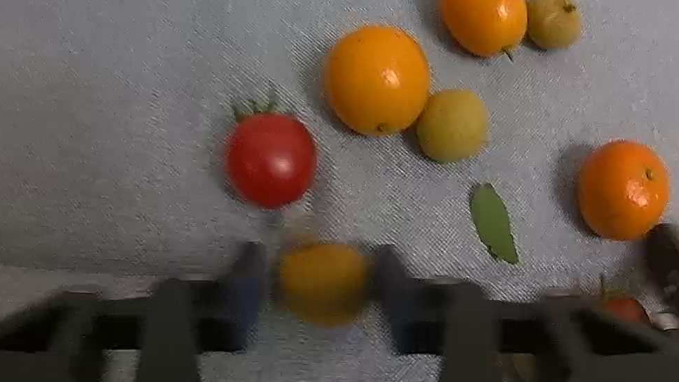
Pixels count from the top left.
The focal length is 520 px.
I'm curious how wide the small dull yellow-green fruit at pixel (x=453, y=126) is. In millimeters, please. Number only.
28
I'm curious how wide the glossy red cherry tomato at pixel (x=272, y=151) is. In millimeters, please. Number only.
29
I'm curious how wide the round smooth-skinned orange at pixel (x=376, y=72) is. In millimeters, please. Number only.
37
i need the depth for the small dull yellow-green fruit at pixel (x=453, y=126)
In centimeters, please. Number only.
18.0
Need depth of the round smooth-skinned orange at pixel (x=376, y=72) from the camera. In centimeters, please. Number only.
17.1
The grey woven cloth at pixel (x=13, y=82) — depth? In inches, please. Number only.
7.3
